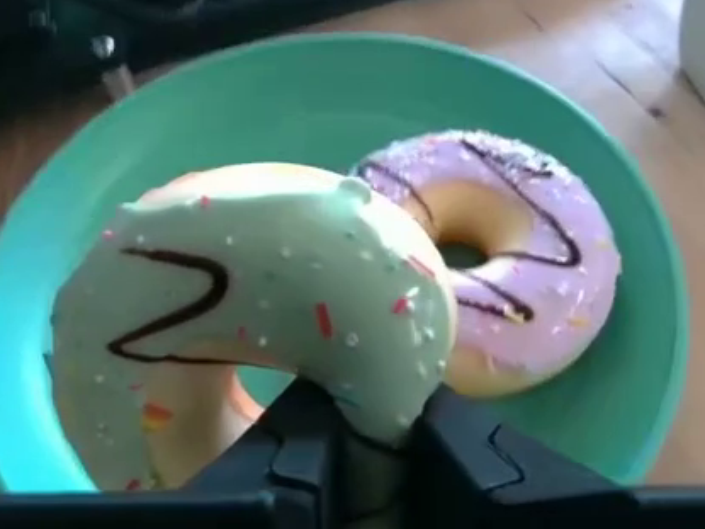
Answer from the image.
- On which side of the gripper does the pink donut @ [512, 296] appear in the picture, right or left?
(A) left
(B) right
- B
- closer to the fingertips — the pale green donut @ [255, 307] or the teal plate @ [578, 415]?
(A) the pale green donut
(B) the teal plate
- A
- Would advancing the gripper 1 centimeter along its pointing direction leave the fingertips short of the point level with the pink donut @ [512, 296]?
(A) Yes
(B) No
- A
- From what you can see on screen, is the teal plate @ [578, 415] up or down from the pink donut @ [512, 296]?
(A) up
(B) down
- B
